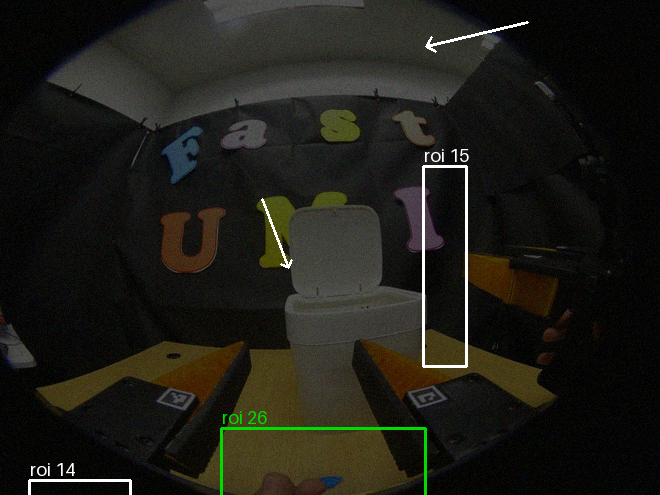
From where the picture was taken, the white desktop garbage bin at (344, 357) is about 0.22 metres away.
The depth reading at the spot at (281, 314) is 0.69 metres.
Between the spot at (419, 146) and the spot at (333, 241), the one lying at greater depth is the spot at (419, 146).
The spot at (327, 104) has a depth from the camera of 0.87 metres.
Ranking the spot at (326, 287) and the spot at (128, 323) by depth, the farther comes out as the spot at (128, 323).
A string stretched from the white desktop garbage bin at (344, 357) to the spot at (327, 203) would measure 0.67 metres.
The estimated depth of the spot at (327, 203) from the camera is 0.81 metres.
